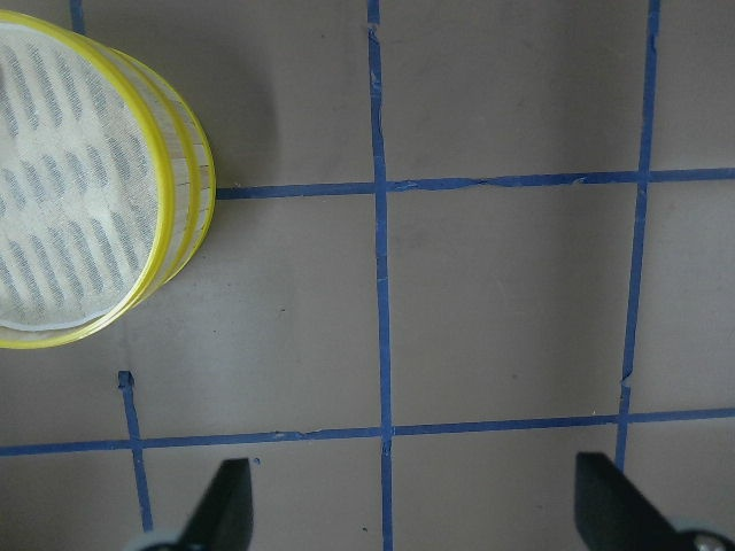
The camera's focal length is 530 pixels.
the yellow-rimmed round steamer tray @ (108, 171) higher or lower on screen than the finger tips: higher
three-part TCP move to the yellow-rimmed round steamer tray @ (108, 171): left: 19.8 centimetres, up: 10.7 centimetres, forward: 23.2 centimetres
